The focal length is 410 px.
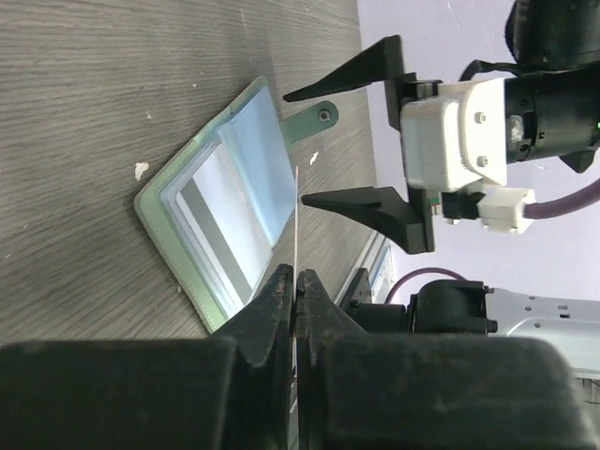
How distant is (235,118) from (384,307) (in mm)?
288

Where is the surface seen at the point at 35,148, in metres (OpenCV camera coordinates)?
(-0.092, -0.027, 0.140)

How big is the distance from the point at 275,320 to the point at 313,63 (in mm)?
365

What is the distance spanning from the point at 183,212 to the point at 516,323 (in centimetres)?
32.8

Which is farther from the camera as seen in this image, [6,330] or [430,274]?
[430,274]

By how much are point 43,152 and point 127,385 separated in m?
0.141

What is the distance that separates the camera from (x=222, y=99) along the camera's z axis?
25.2 centimetres

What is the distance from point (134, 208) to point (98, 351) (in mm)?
160

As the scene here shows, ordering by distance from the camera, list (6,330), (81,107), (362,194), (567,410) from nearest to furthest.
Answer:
(567,410), (6,330), (81,107), (362,194)

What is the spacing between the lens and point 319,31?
0.427m

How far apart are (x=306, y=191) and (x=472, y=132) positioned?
0.212 metres

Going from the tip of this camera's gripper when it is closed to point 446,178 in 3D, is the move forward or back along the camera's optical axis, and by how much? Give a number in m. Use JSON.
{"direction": "forward", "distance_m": 0.030}

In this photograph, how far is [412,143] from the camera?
0.617 feet

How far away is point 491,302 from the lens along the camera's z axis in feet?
1.297

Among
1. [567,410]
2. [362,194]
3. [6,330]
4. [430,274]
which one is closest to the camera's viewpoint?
[567,410]

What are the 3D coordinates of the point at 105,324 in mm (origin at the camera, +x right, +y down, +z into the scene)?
(-79, 41, 164)

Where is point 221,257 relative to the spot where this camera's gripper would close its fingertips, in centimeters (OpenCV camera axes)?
(-4.1, -0.1, 7.5)

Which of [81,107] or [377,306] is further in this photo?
[377,306]

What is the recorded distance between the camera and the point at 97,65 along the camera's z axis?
0.543 feet

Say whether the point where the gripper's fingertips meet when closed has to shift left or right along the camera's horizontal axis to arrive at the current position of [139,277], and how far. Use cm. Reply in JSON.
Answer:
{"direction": "left", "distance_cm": 7.0}

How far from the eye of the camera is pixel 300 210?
360mm

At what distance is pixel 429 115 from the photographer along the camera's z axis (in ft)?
0.578

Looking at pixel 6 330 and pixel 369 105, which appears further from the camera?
pixel 369 105

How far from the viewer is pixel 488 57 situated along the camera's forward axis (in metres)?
0.576

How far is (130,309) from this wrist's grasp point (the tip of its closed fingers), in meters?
0.079

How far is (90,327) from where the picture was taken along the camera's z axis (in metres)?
0.158

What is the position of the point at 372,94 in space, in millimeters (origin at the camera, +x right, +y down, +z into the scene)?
(114, -205, 636)
